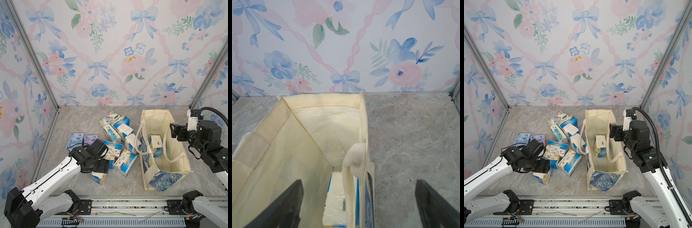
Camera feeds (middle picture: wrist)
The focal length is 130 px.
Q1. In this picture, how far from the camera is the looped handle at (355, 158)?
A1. Roughly 145 mm.

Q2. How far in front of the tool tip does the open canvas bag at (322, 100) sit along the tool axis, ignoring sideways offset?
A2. Roughly 147 mm.

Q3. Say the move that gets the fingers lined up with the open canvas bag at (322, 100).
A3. 72 mm to the left; 7 mm up.

